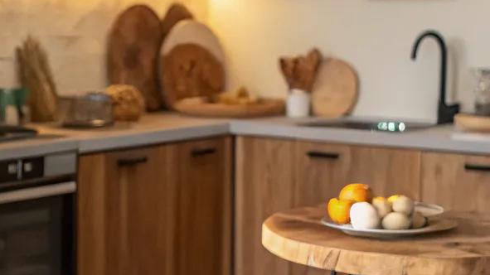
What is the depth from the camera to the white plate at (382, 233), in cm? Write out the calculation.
Edges: (330, 229), (449, 218)
Physical span across the line of sight ≈ 28.0 cm
Span in the image = √((449 - 330)² + (229 - 218)²) = 120 px
Focal length ≈ 1330 px
Depth = focal length · physical span / span in the image = 1330 · 28.0 / 120 = 310.3 cm
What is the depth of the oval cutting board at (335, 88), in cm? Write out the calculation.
Edges: (332, 56), (332, 120)
Physical span across the line of sight ≈ 28.0 cm
Span in the image = 120 - 56 = 64 px
Depth = focal length · physical span / span in the image = 1330 · 28.0 / 64 = 581.9 cm
